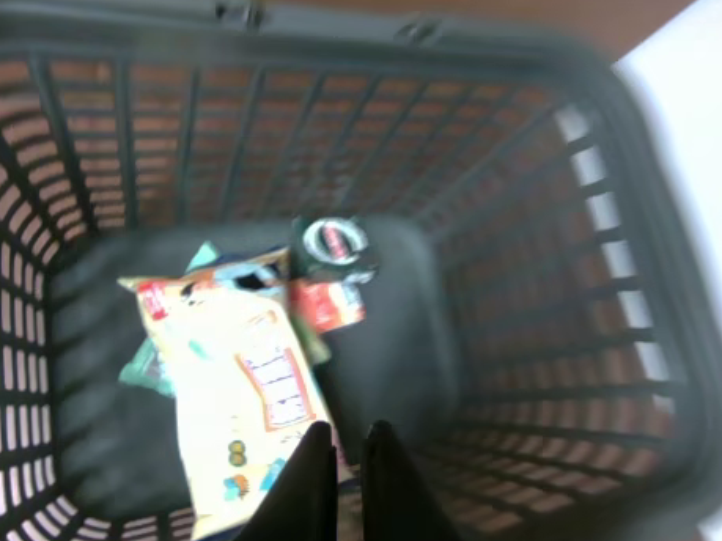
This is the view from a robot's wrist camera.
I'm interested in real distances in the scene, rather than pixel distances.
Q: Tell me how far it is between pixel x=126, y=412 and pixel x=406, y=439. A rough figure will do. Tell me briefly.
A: 24 centimetres or so.
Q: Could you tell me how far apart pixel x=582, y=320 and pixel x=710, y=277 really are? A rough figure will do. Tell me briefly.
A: approx 9 centimetres
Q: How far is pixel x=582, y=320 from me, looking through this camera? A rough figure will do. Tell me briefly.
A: Looks like 37 centimetres.
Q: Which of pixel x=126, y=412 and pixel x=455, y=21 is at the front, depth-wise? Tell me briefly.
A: Should be pixel x=455, y=21.
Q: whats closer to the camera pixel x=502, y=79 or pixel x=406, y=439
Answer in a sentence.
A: That would be pixel x=502, y=79.
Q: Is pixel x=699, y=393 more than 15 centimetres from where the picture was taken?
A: yes
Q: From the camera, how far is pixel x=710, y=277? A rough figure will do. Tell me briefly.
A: Approximately 31 centimetres.
